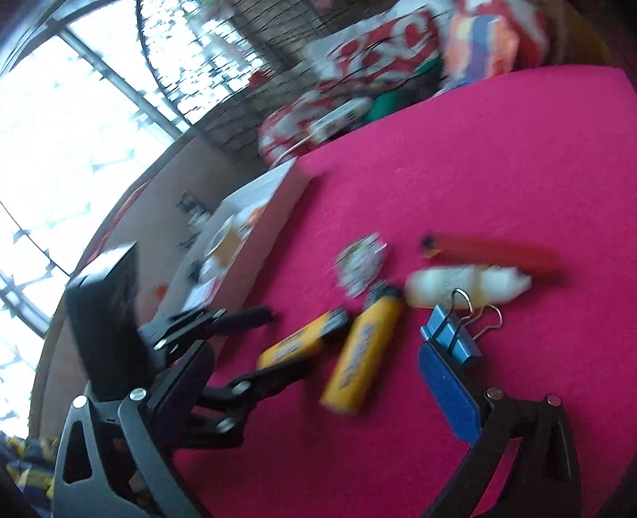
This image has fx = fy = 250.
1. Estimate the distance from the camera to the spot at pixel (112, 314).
The camera is 112 millimeters from the spot at pixel (112, 314).
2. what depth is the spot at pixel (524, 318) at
Approximately 80 millimeters.
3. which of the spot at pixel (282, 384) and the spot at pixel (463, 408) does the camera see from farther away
The spot at pixel (282, 384) is further away.
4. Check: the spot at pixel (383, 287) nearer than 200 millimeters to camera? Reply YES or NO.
YES.
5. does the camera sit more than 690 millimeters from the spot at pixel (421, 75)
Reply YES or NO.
NO.
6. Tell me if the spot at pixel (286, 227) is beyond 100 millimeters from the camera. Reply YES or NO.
YES.
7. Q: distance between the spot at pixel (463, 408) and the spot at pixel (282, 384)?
Roughly 103 millimeters in a straight line.
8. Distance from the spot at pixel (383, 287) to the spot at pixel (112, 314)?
Roughly 169 millimeters.
